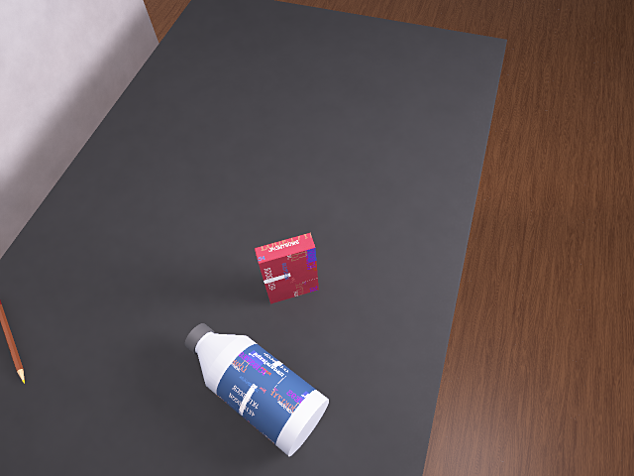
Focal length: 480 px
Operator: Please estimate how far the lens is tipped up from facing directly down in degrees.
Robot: about 31°
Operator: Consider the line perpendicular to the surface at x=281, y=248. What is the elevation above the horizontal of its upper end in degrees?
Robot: about 90°
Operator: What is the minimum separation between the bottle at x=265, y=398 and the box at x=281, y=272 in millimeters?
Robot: about 54 mm
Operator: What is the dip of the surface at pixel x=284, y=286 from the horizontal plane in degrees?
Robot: about 90°
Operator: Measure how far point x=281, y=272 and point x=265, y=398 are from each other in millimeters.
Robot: about 126 mm
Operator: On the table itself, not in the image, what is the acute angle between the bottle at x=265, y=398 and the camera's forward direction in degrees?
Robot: about 49°
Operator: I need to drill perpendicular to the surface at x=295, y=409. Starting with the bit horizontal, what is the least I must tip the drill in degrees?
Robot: about 86°
